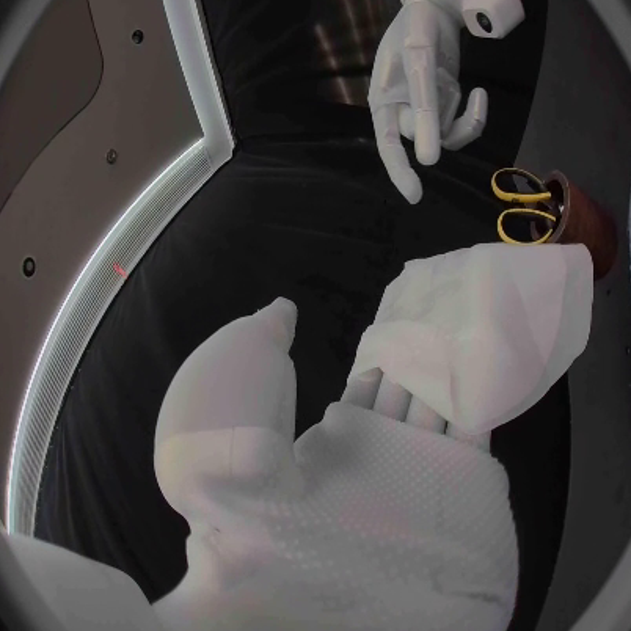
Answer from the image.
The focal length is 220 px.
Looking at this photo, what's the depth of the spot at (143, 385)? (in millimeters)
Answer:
646 millimeters
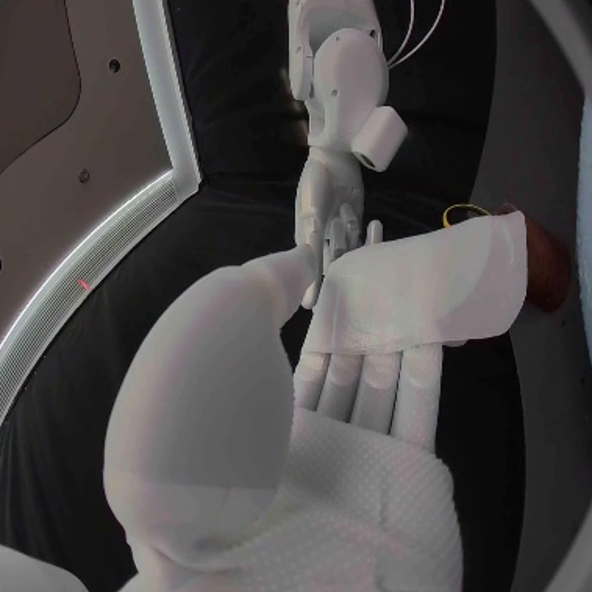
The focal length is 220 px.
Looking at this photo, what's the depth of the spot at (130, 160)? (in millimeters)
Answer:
944 millimeters
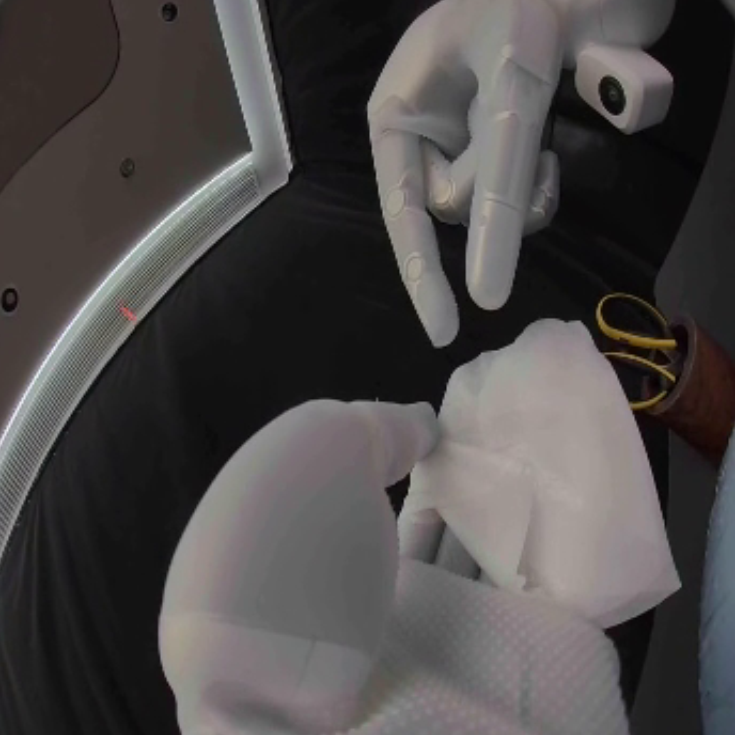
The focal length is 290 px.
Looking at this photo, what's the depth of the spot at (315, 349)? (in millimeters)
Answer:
828 millimeters
